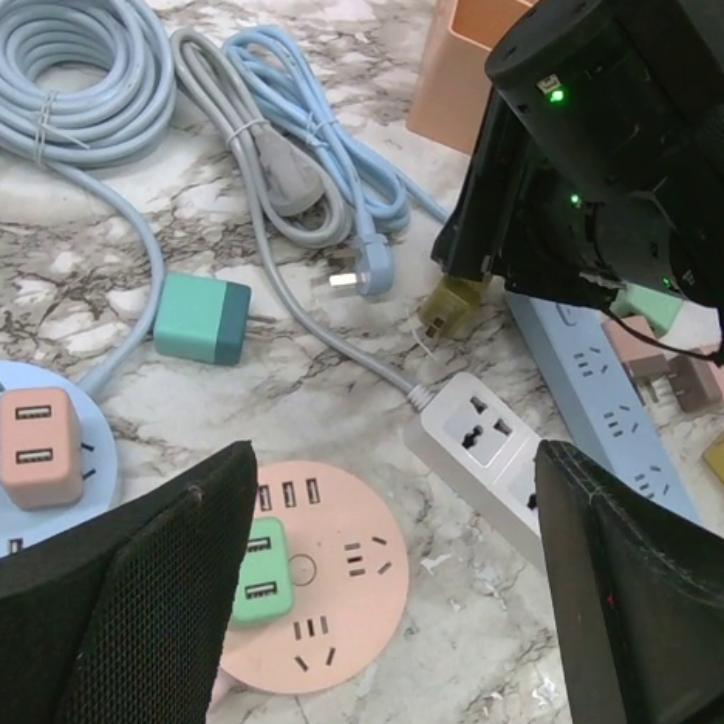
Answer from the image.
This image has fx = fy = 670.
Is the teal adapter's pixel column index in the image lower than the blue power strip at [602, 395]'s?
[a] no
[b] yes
b

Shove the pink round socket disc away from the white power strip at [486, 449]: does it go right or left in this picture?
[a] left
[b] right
a

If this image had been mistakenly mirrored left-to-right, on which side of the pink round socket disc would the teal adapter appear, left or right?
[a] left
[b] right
b

